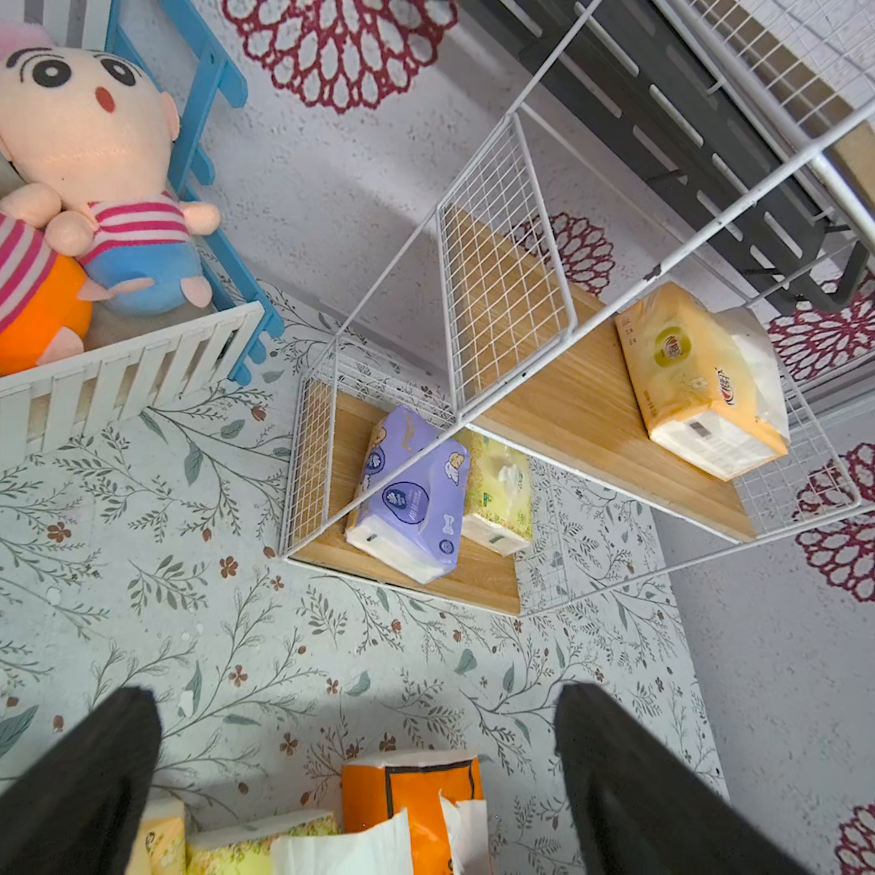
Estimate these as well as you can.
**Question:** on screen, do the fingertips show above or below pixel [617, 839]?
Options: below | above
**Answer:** above

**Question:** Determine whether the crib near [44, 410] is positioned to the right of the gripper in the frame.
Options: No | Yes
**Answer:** No

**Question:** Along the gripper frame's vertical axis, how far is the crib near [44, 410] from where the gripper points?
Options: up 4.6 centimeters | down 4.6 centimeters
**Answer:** down 4.6 centimeters

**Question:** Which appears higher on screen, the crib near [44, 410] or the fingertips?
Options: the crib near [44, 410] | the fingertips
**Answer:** the crib near [44, 410]

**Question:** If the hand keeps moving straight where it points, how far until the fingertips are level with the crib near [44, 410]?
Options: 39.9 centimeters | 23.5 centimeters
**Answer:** 23.5 centimeters

